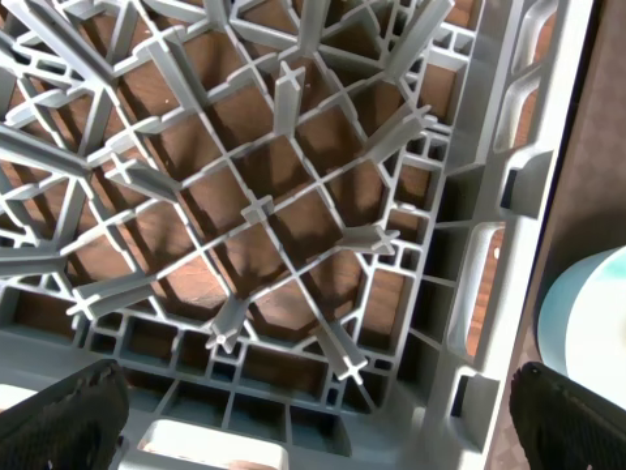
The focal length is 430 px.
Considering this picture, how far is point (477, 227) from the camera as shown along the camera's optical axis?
0.203 m

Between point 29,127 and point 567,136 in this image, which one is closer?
point 29,127

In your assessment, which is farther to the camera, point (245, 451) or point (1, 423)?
point (245, 451)

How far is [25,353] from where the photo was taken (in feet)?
0.708

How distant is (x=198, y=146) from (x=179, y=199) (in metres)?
0.033

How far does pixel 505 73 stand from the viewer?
0.213 m

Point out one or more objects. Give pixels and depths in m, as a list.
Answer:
- blue bowl (605, 307): 0.210 m

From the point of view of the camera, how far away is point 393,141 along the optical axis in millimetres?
203

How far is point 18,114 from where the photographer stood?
0.231 meters

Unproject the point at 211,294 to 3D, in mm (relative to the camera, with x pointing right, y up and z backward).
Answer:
(-60, -35, -254)

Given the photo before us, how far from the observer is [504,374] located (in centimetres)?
16.6

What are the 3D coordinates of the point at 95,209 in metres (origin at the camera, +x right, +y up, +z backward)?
(-0.122, 0.014, -0.237)

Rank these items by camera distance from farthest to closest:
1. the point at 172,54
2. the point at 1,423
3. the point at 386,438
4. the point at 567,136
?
the point at 567,136 → the point at 386,438 → the point at 172,54 → the point at 1,423

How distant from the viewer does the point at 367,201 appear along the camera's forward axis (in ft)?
0.856

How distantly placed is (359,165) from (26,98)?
0.192 meters

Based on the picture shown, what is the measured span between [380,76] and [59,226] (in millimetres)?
204

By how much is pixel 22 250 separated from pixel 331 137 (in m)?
0.175

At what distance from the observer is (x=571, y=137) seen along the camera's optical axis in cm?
27.3
